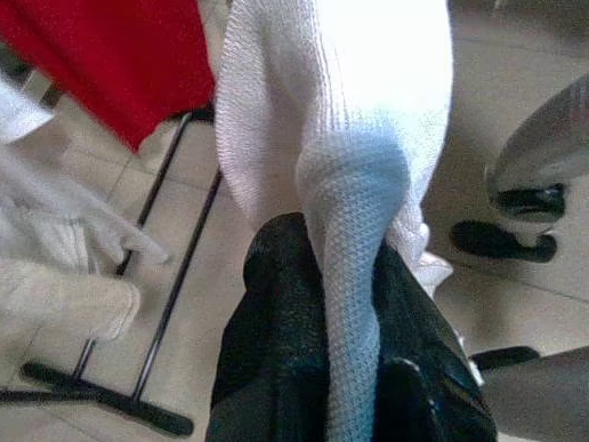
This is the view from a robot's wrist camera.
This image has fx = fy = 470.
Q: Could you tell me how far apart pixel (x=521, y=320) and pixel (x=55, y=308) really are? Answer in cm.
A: Roughly 76.1 cm.
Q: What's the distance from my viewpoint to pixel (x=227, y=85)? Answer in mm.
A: Pixel (x=227, y=85) sits about 101 mm away.
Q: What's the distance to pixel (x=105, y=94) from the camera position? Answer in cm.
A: Depth: 74.2 cm.
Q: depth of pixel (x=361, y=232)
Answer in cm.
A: Roughly 6.2 cm from the viewpoint.
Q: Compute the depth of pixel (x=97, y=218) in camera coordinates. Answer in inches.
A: Roughly 25.1 in.
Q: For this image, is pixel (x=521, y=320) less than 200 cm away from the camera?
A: yes
